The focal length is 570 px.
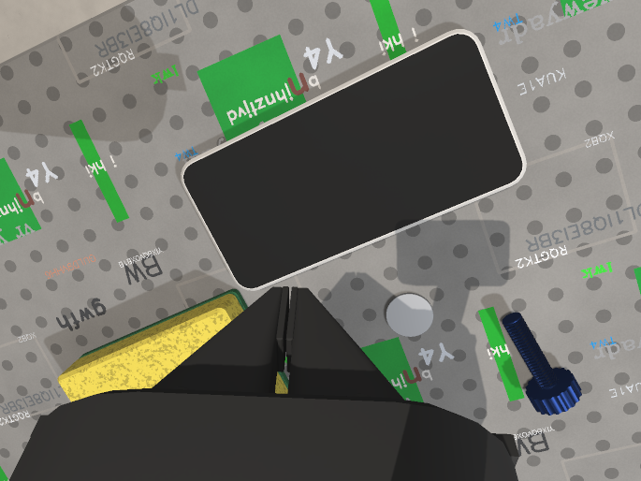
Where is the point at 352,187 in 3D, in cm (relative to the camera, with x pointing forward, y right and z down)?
(26.4, 1.5, -2.5)

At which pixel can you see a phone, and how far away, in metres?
(357, 163), 0.261 metres

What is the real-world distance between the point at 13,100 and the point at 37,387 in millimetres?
166

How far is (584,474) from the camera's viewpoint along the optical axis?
0.990ft

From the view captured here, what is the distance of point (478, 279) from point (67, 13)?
1.137m

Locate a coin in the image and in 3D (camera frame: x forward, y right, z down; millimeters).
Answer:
(409, 314), at (286, 45, 37)

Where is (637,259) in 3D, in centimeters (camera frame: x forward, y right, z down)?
(26.4, 14.7, 0.9)

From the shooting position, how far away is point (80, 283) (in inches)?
12.19

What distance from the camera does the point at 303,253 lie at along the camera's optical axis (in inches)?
10.93

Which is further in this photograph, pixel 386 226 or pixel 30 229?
pixel 30 229

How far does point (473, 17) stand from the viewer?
0.243 m

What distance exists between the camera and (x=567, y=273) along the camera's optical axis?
0.271m

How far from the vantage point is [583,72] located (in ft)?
0.800

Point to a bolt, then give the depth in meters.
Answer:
(546,380), 0.272 meters

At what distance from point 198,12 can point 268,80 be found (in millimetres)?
43

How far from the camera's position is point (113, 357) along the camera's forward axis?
0.289 meters

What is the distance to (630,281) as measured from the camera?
0.879 ft

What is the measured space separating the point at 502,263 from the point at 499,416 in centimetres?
8.5

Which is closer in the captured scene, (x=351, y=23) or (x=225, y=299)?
(x=351, y=23)

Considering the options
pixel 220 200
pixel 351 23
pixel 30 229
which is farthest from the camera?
pixel 30 229
